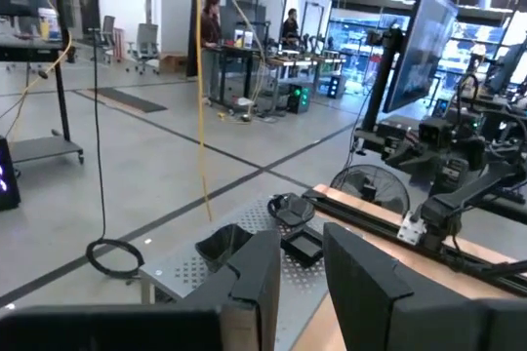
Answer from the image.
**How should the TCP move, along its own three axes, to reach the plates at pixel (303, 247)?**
Shift 43 mm to the right, 219 mm down and 339 mm forward.

